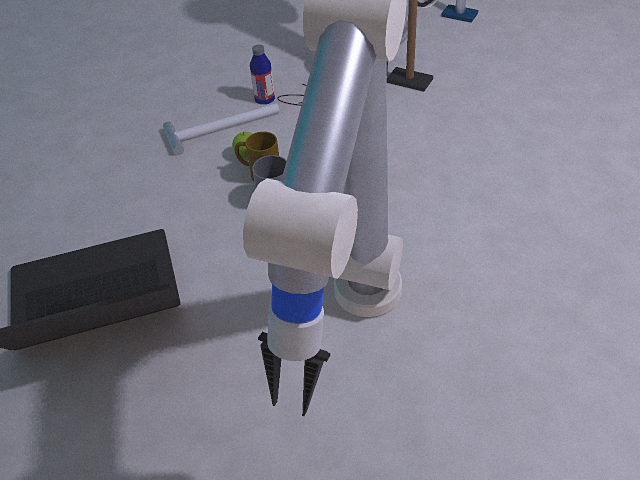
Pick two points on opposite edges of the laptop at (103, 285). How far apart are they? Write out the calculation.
Physical span ~ 32.4 cm
Endpoints: (10, 309), (172, 268)
Span in pixels = sqrt((172 - 10)**2 + (309 - 268)**2) = 167 px
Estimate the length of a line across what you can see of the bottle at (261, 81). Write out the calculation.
Physical span ~ 15.8 cm
Endpoints: (257, 45), (265, 104)
Span in pixels = sqrt((265 - 257)**2 + (104 - 45)**2) = 60 px
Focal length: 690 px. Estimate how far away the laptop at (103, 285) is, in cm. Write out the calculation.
Depth = focal length * physical span / span in pixels = 690 * 32.4 / 167 = 133.9 cm
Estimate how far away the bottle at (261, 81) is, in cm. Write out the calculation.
Depth = focal length * physical span / span in pixels = 690 * 15.8 / 60 = 181.7 cm
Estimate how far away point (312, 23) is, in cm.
87.7
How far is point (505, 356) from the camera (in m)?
1.246
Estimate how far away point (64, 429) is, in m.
1.194
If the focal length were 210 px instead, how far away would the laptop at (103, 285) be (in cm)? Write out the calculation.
Depth = focal length * physical span / span in pixels = 210 * 32.4 / 167 = 40.7 cm
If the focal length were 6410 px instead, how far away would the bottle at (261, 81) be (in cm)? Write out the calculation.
Depth = focal length * physical span / span in pixels = 6410 * 15.8 / 60 = 1688.0 cm
